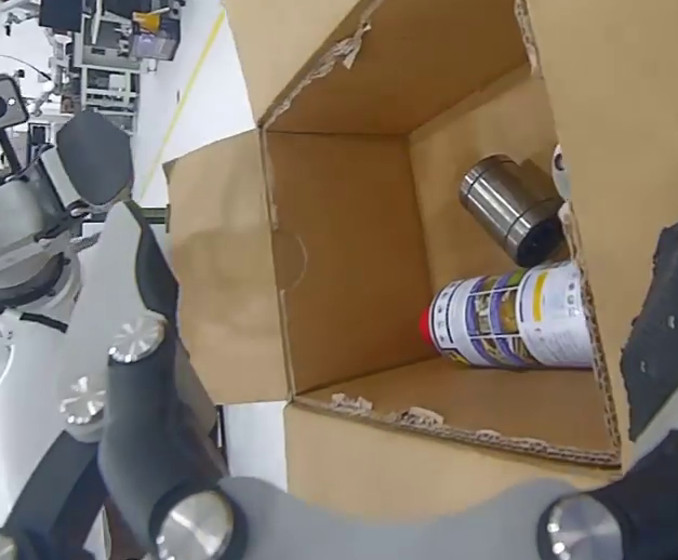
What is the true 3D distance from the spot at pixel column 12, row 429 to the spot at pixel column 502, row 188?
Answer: It comes to 39.8 centimetres.
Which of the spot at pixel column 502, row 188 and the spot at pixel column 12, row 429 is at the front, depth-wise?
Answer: The spot at pixel column 502, row 188.
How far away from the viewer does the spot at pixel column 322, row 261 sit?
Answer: I'd estimate 47.8 centimetres.
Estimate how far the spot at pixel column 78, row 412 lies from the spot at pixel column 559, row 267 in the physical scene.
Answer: That's roughly 27.6 centimetres.
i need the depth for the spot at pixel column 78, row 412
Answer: Estimated at 9.1 centimetres.
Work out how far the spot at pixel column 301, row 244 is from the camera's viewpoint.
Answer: Around 47.3 centimetres.
